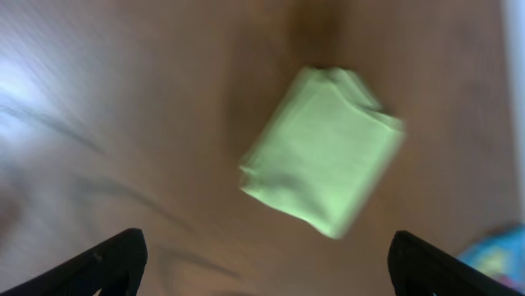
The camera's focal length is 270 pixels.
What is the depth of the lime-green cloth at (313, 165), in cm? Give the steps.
Real span ≈ 17.6 cm
Edge pixels: (285, 212), (362, 84)
Span in the image = √((362 - 285)² + (212 - 84)²) = 149 px
Depth = focal length · real span / span in the image = 270 · 17.6 / 149 = 31.9 cm
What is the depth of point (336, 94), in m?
0.30
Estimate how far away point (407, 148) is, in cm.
39.0
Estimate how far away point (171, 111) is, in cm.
24.6
